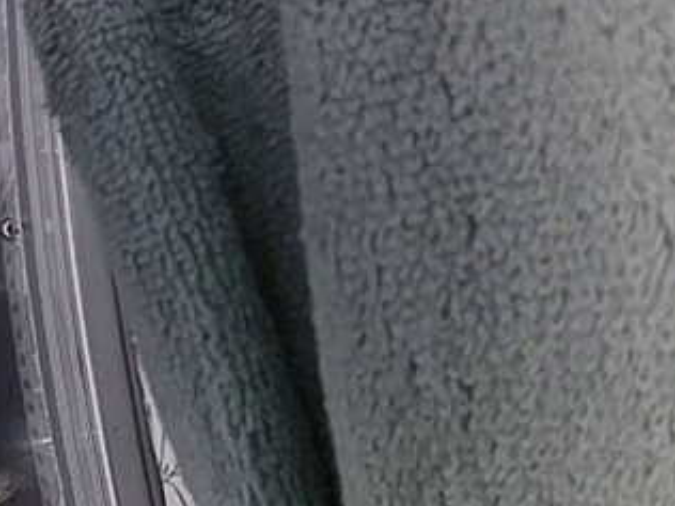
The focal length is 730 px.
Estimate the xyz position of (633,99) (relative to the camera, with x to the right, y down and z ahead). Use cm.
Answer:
(1.8, -0.9, 4.2)

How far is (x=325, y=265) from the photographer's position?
0.06m

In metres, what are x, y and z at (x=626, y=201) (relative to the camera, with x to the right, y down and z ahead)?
(0.019, -0.003, 0.044)

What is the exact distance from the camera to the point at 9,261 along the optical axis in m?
0.29

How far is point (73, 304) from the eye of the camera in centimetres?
21.5

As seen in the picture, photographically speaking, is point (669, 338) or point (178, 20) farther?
point (178, 20)

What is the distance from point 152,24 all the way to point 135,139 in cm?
1.3

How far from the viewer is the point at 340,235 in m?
0.06

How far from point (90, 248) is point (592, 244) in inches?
7.20

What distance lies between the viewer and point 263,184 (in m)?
0.08

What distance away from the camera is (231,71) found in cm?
7.6

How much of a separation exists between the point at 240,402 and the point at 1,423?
40.1 centimetres

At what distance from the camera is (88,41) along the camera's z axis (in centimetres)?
7.2

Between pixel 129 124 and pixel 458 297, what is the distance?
38 mm

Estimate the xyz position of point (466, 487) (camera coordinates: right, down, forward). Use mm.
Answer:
(11, 19, 57)

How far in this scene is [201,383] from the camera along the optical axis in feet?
0.24

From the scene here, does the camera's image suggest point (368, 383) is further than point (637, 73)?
Yes

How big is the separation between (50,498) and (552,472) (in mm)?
279

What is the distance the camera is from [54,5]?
0.07 metres
